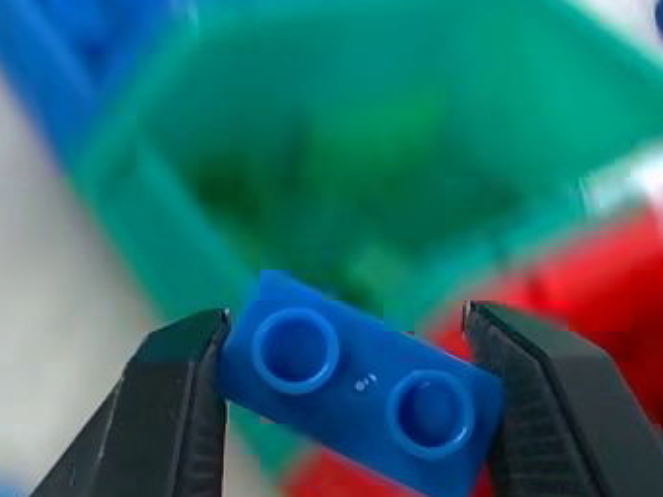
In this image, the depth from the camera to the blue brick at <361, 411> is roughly 8.7 centimetres.
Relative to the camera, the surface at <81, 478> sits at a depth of 6.4 centimetres.
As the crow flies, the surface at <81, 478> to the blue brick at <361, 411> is 3.4 centimetres.
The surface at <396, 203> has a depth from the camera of 28.4 centimetres.
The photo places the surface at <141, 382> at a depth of 7.7 centimetres.
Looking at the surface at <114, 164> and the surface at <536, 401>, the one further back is the surface at <114, 164>.
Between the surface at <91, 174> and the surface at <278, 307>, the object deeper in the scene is the surface at <91, 174>.
